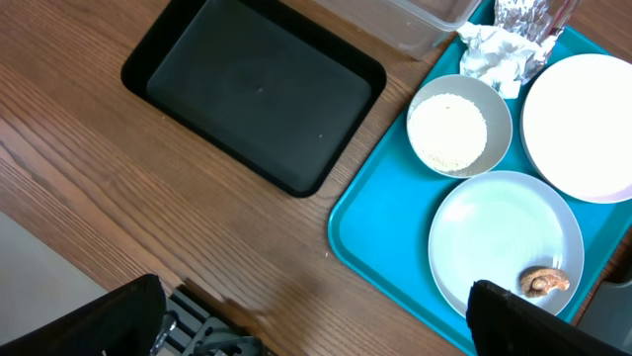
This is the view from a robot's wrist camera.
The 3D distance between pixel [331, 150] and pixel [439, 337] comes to 26 cm.
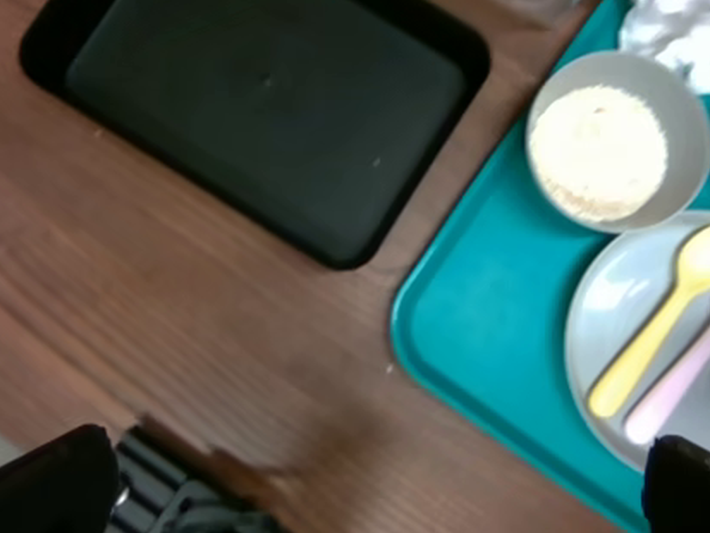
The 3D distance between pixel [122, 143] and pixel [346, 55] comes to 17 cm.
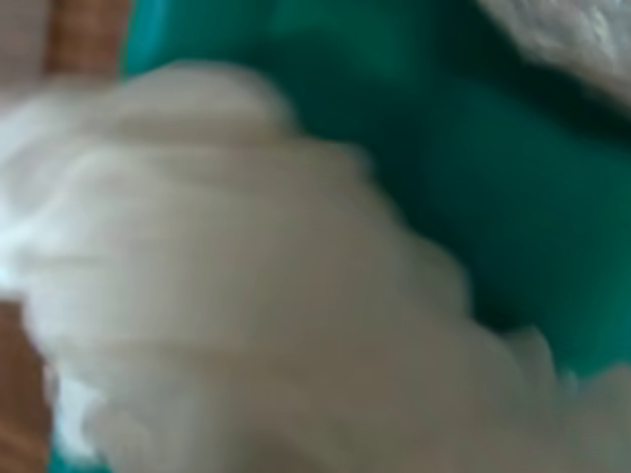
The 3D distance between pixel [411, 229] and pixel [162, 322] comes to 4 cm.
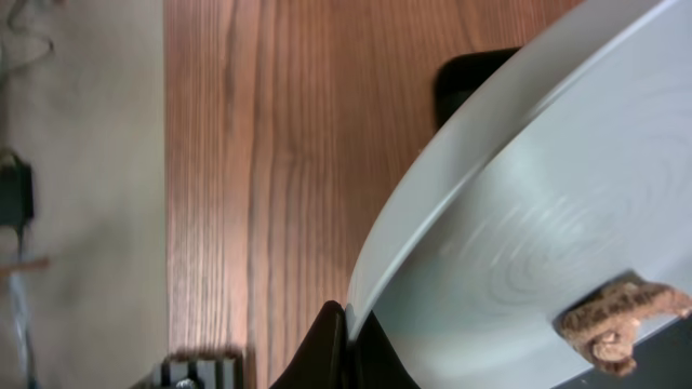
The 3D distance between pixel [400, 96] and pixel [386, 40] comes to 5 cm.
